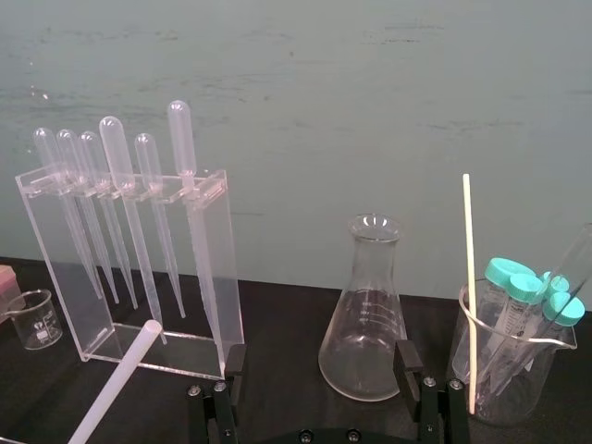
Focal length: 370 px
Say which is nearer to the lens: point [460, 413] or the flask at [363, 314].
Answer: point [460, 413]
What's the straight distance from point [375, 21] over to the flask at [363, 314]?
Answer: 46.3 centimetres
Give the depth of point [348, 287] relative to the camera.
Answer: 29.4 centimetres
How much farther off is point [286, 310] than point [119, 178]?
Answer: 15.8 centimetres
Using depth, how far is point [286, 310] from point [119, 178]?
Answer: 23.5 centimetres
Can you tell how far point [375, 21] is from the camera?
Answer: 54.4 centimetres
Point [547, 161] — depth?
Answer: 58.1 centimetres
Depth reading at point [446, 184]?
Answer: 62.9 centimetres
